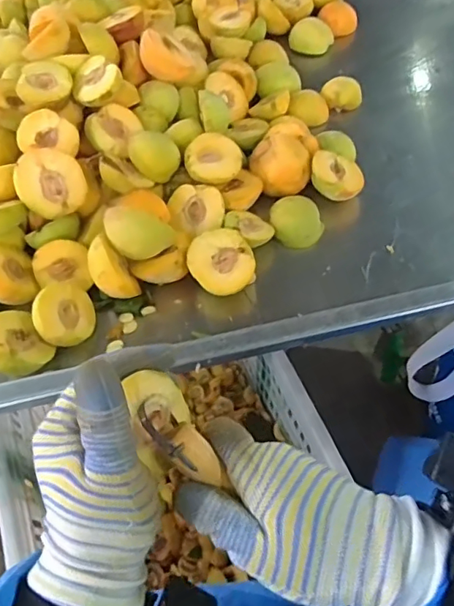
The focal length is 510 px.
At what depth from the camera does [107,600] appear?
26.7cm

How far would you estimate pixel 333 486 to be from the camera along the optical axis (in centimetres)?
29.4

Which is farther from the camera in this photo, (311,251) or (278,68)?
(278,68)

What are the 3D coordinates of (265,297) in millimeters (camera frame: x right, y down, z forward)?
(43, -6, 567)

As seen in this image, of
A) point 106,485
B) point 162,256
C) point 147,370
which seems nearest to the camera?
point 106,485

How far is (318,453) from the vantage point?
0.570 metres

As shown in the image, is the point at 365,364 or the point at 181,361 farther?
the point at 365,364

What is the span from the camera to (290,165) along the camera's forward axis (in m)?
0.566

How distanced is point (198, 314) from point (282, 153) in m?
0.202

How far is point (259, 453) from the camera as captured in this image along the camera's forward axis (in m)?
0.296

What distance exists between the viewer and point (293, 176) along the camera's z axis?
0.571 meters

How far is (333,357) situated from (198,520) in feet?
2.222

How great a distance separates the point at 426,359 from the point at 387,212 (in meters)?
0.178

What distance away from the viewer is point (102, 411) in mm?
251

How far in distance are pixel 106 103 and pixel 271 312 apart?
0.293 metres

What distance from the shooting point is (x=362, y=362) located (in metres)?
0.893

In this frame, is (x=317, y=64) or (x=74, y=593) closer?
(x=74, y=593)

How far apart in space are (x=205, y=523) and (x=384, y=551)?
0.096m

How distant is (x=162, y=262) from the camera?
0.513m

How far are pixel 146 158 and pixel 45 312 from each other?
0.200 m

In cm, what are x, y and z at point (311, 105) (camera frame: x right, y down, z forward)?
(11.2, -25.9, 66.4)

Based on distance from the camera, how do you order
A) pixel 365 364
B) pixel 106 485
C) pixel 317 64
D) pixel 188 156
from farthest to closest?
pixel 365 364 → pixel 317 64 → pixel 188 156 → pixel 106 485

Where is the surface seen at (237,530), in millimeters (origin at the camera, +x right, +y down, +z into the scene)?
(6, 123, 278)
